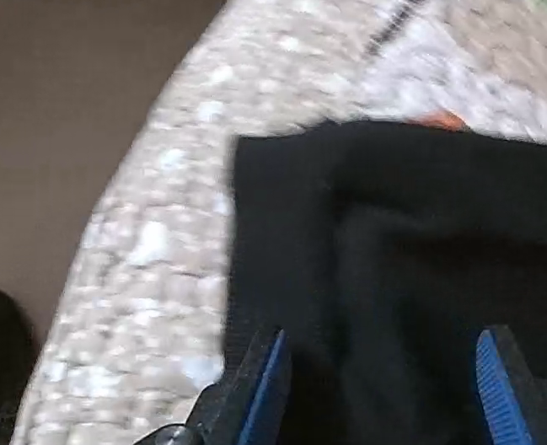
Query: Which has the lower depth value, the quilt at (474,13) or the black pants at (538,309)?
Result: the black pants
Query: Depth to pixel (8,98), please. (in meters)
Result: 0.530 m
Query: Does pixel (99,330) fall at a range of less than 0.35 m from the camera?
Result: yes
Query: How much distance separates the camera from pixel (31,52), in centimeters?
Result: 56.0 cm
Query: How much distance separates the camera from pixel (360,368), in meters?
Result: 0.128 m
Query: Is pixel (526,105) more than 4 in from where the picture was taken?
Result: yes
